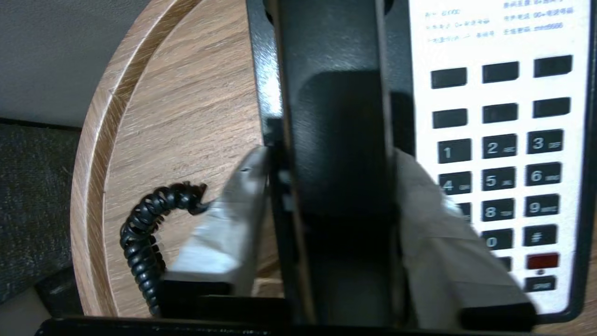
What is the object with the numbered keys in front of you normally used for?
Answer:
Making phone calls
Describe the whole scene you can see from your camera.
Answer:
Your gripper is over a black and white desk telephone with a number keypad, and the dark handset is between your pale fingers. The phone is on a light brown tabletop with a curved edge, and a coiled black cord lies to the left. Beyond the table edge there is a dark grey area.
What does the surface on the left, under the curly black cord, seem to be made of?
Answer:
It seems to be made of wood, or something with a wood-grain finish.
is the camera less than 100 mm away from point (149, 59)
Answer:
nope
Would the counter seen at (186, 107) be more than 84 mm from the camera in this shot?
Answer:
yep
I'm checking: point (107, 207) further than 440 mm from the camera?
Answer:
nope
